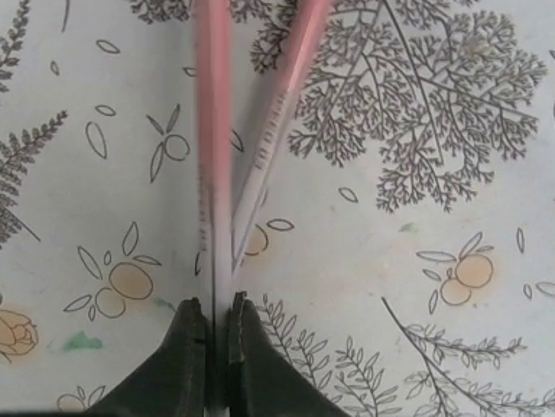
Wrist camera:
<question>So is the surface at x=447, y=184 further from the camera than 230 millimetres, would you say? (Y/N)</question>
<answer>N.</answer>
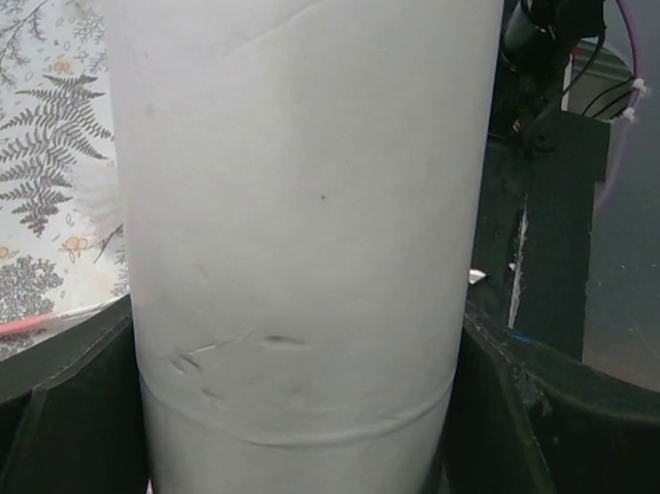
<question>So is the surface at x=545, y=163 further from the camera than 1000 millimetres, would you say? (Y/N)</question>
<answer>N.</answer>
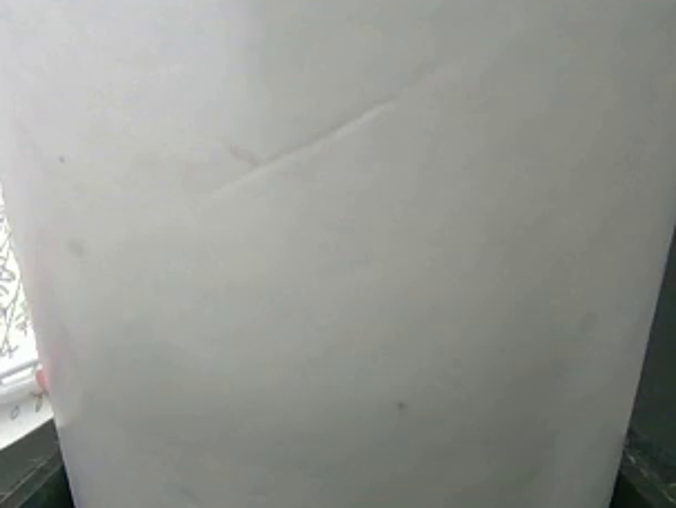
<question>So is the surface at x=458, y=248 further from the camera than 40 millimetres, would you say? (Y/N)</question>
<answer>Y.</answer>
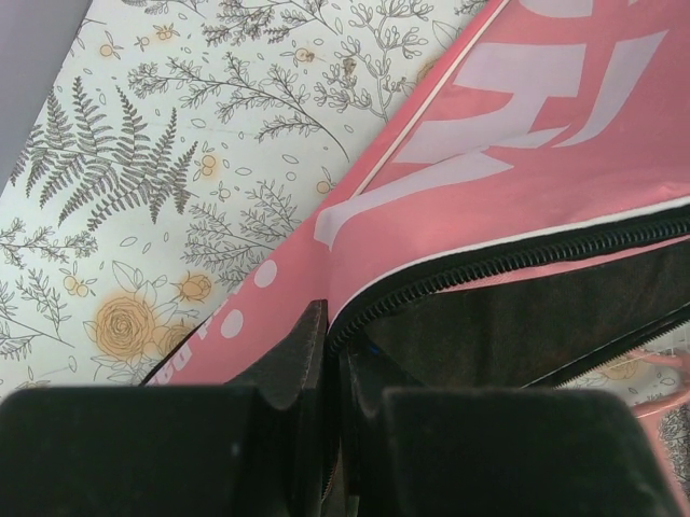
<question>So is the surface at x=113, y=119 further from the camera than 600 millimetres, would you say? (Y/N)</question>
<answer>N.</answer>
